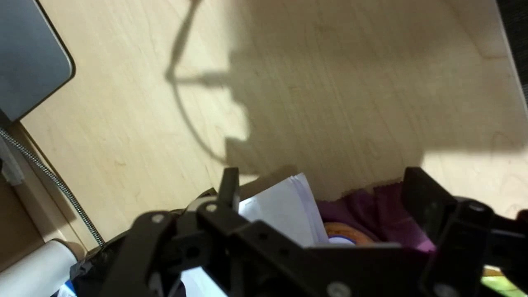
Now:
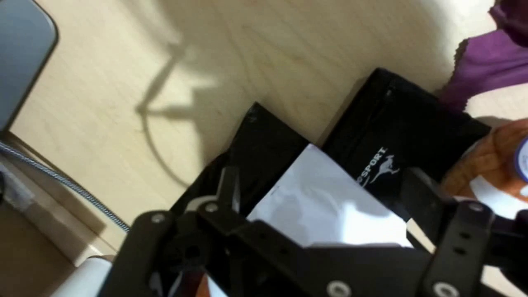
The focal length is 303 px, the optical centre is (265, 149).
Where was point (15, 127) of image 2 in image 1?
[24, 121]
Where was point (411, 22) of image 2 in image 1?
[341, 181]
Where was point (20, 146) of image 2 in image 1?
[26, 137]
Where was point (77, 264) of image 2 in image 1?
[45, 239]
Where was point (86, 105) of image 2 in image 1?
[83, 129]
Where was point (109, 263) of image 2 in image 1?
[69, 250]
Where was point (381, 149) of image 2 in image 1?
hidden
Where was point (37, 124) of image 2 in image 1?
[41, 126]
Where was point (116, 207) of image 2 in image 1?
[87, 209]
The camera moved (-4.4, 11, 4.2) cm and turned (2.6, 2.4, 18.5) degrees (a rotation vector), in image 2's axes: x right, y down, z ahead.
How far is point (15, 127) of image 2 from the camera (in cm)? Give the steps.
Match in image 1: (24, 121)
Lens distortion: small
With the camera's turn undone = (24, 121) rotated by (-2.6, -2.4, -18.5) degrees = (8, 217)
Shift in y = 217 - 127 = 90 px
Pixels from centre = 217 - 149 = 68 px
Depth = (focal length * move down - pixels from centre * move ahead) / shift = (303 * 11 - 68 * 4.2) / 90 = (3333 - 285.6) / 90 = 3047.4 / 90 = 33.9 cm
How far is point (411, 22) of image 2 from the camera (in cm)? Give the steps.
Match in image 1: (341, 181)
Lens distortion: small
With the camera's turn undone = (341, 181) rotated by (-2.6, -2.4, -18.5) degrees = (336, 171)
Shift in y = 171 - 22 = 149 px
Pixels from centre = 171 - 149 = 22 px
Depth = (focal length * move down - pixels from centre * move ahead) / shift = (303 * 11 - 22 * 4.2) / 149 = (3333 - 92.4) / 149 = 3240.6 / 149 = 21.7 cm
